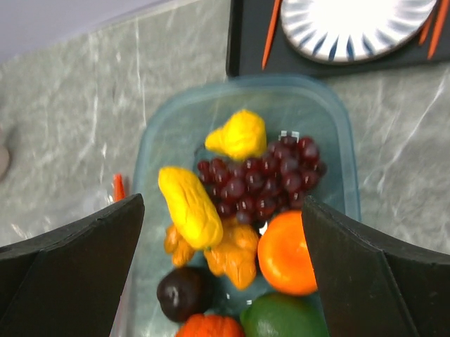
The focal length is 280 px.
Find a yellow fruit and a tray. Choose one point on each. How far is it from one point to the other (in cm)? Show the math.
Yellow fruit: pixel (194, 215), depth ≈ 30.2 cm
Tray: pixel (250, 14), depth ≈ 45.6 cm
Gap in the image plane ≈ 31.6 cm
Depth gap = 45.6 − 30.2 = 15.4 cm
Distance = √(gap in the image plane² + depth gap²) = √(31.6² + 15.4²) = 35.2 cm
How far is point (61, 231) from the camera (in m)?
0.093
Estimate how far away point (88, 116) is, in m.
0.519
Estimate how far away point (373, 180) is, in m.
0.323
